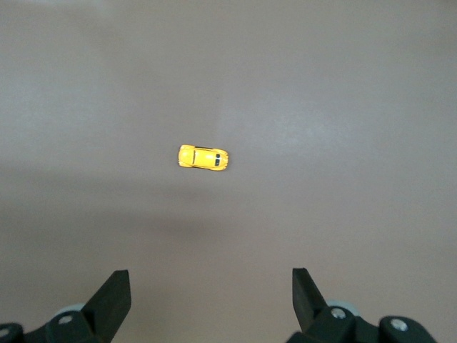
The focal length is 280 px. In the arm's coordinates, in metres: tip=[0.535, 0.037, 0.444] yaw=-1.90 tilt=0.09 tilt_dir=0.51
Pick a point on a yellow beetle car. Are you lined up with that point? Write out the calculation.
Yellow beetle car: at (203, 157)
Where the gripper would land: (237, 188)
Error right in the image ≈ -0.067 m
Error up in the image ≈ 0.069 m
Image right, in the arm's axes = (cos(yaw), sin(yaw)) = (cos(-1.90), sin(-1.90)) = (-0.323, -0.946)
Image up, in the arm's axes = (-sin(yaw), cos(yaw)) = (0.946, -0.323)
Move = error right * image right + error up * image up = -0.067 * (-0.323, -0.946) + 0.069 * (0.946, -0.323) = (0.087, 0.041) m
New position = tip + move = (0.535, 0.037) + (0.087, 0.041) = (0.622, 0.078) m
Distance to move = sqrt(0.087^2 + 0.041^2) = 0.096 m
Lined up (within 0.02 m)? 0.096 >= 0.02, so no
